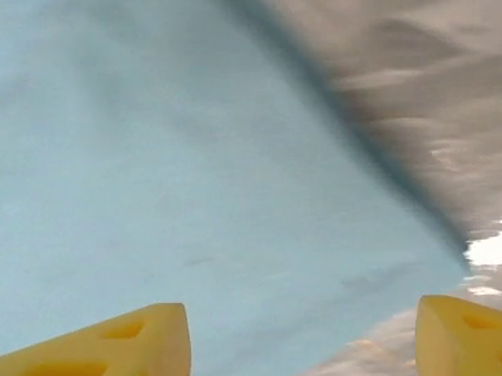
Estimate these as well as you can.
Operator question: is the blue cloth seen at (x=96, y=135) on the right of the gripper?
no
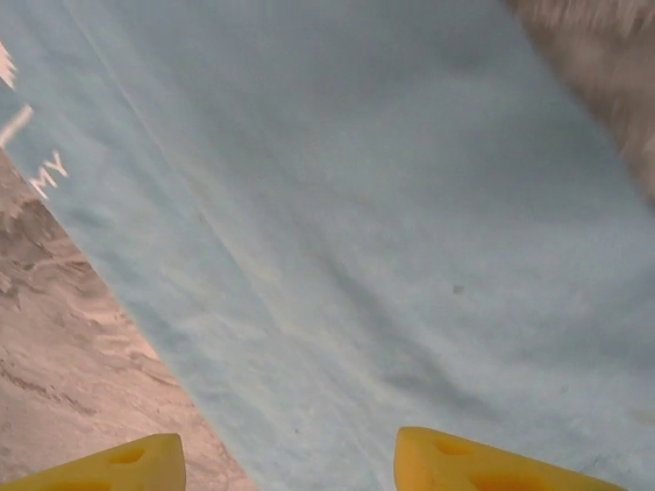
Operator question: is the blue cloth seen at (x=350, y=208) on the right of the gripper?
yes
